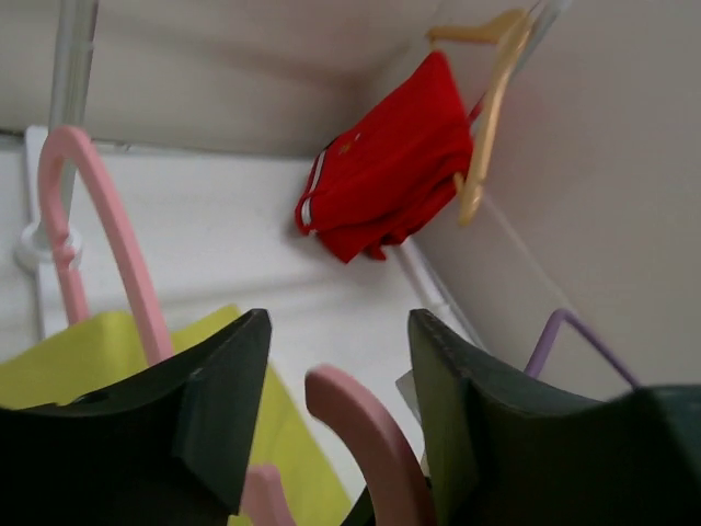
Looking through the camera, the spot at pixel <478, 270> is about 75.6 centimeters away.
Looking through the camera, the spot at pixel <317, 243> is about 68.1 centimeters away.
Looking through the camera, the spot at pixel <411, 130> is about 59.2 centimeters away.
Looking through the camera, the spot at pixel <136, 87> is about 58.4 centimeters away.
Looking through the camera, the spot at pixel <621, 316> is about 59.7 centimeters away.
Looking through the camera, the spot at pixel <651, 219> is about 55.4 centimeters away.
